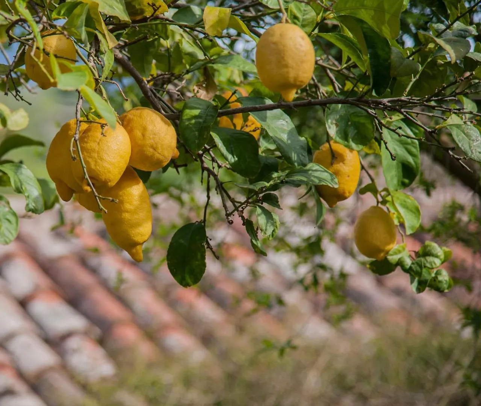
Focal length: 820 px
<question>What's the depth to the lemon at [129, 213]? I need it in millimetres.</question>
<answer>I'd estimate 874 mm.</answer>
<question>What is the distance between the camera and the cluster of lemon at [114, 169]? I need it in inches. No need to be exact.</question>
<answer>I'd estimate 32 in.</answer>
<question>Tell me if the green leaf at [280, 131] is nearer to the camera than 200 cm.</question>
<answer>yes</answer>
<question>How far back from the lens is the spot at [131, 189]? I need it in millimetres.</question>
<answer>It's roughly 874 mm from the lens.</answer>
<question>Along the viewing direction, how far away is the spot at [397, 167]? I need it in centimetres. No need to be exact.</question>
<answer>Maybe 99 cm.</answer>
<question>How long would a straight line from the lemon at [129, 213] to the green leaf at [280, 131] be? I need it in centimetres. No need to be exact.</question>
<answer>That's roughly 19 cm.</answer>
